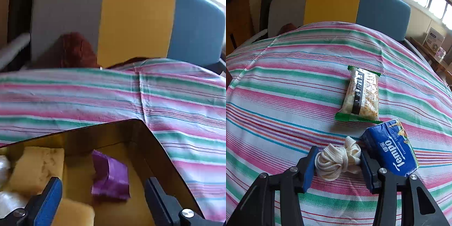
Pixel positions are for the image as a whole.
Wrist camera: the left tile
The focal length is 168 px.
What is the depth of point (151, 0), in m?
0.618
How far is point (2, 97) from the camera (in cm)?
33.9
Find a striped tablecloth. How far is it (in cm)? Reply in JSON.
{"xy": [79, 97], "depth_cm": 34.8}
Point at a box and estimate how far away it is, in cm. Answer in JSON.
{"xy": [164, 152], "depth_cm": 20.3}
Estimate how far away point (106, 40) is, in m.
0.765
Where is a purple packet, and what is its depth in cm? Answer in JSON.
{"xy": [111, 176], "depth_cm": 19.2}
